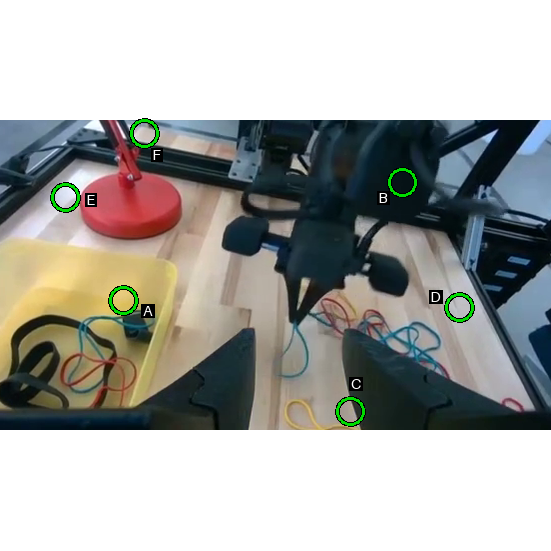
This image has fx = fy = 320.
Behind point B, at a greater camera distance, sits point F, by 47.0 centimeters.
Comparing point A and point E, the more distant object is point E.
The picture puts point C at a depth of 34.4 centimeters.
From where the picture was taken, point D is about 49.9 centimeters away.
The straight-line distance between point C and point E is 51.9 centimeters.
